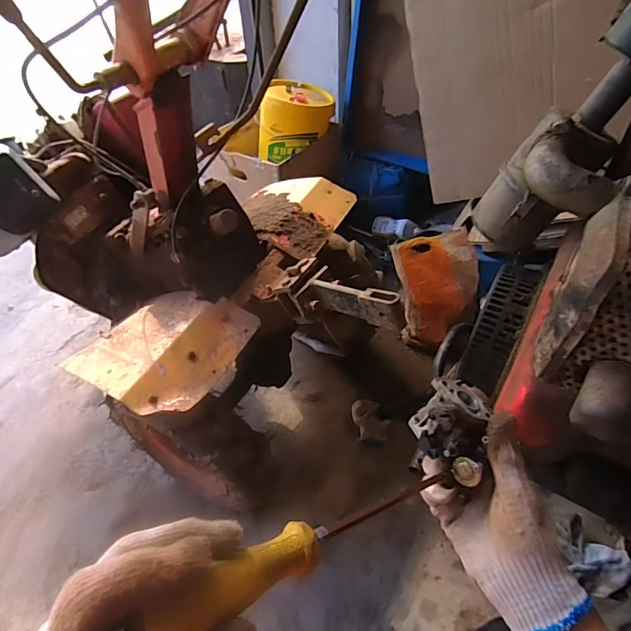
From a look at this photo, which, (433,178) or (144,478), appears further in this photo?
(433,178)

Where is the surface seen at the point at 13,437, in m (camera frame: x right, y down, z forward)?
(-0.744, 0.301, 1.037)

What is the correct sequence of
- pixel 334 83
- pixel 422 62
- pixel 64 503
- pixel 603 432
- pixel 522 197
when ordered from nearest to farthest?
pixel 603 432, pixel 522 197, pixel 64 503, pixel 422 62, pixel 334 83

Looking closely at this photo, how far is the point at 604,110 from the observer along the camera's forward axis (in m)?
0.49

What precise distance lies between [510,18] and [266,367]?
44.72 inches

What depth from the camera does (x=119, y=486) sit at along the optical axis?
99.2 centimetres

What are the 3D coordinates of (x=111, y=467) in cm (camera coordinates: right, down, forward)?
(-49.8, 37.1, 102.1)

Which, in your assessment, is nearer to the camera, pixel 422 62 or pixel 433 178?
pixel 422 62

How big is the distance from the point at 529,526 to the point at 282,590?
71.7 cm

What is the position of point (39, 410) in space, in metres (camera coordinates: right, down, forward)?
(-0.716, 0.247, 1.088)

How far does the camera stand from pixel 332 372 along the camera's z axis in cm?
121.2

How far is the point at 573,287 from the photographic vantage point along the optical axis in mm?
314

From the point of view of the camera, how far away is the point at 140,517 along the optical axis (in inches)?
37.60

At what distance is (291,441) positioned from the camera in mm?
1085

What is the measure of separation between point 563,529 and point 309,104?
1422 millimetres

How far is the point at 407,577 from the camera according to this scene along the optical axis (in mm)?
903

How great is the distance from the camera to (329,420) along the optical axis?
1.13m

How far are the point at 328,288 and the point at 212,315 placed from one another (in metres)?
0.22

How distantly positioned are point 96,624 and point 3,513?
99.8 centimetres

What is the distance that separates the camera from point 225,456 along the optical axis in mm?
726

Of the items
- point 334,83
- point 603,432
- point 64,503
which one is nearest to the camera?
point 603,432

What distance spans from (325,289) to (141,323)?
344mm

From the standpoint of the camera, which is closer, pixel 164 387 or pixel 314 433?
pixel 164 387
